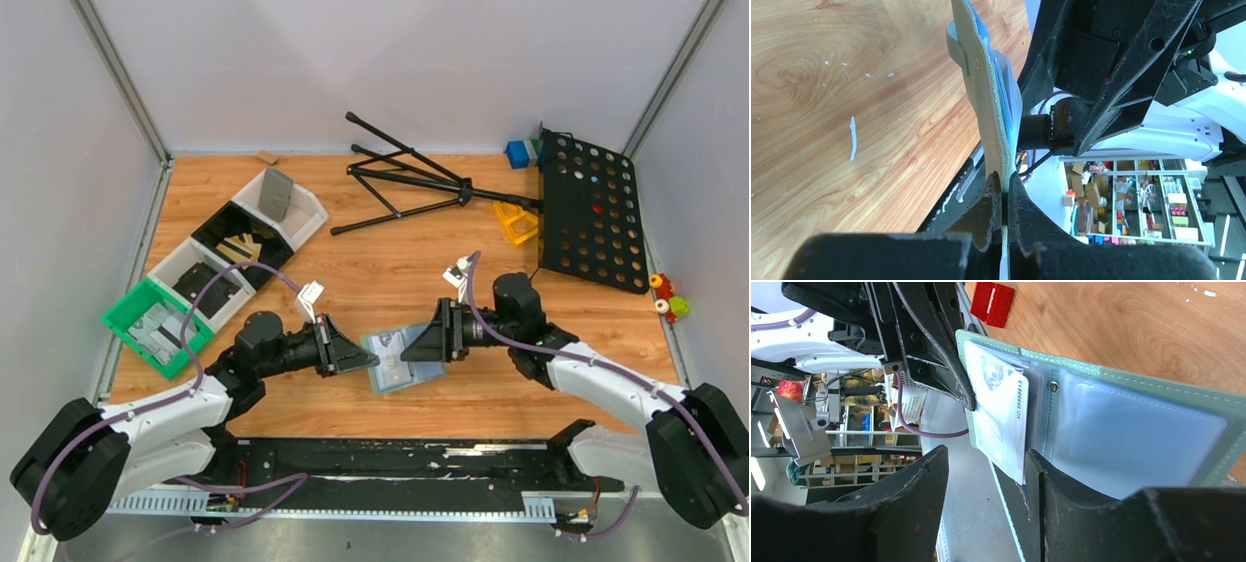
I want the one farther from the camera, the spot at pixel (1031, 90) or the spot at pixel (1071, 135).
Answer: The spot at pixel (1071, 135) is the more distant one.
Estimate depth: the spot at pixel (927, 171).
Answer: Looks like 302 mm.
Does the gap between the lens and the spot at pixel (1087, 10) exceed 300 mm?
Answer: no
Can you tell how far the spot at pixel (1074, 43) is from the camera?
Answer: Looks like 212 mm.
With the spot at pixel (913, 28) as zero, what's the depth of the spot at pixel (1206, 112)?
Answer: 57 mm.
